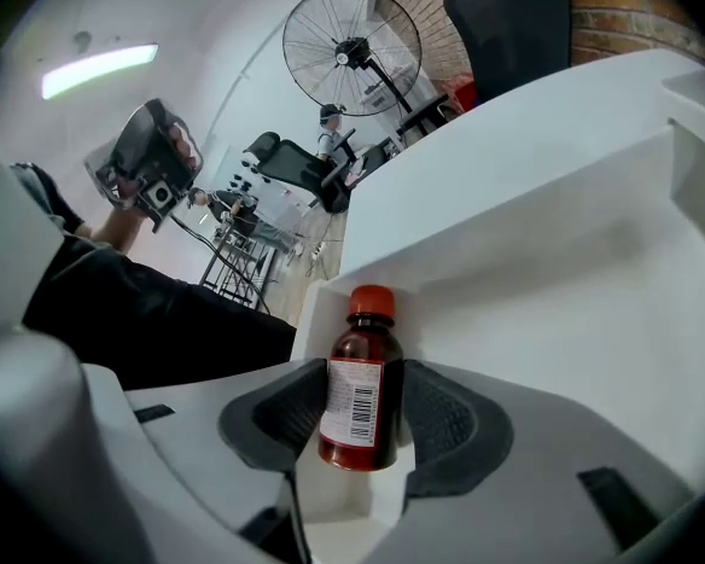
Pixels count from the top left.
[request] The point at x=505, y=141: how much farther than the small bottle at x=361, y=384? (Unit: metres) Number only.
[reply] 0.04
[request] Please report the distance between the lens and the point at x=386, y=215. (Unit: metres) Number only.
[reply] 0.22
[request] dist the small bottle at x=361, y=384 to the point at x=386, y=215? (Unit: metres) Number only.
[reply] 0.19
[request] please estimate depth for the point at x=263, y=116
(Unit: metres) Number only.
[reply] 1.85
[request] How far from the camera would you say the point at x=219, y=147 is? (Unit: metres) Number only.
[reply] 2.20
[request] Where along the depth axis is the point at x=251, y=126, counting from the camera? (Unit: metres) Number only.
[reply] 1.95
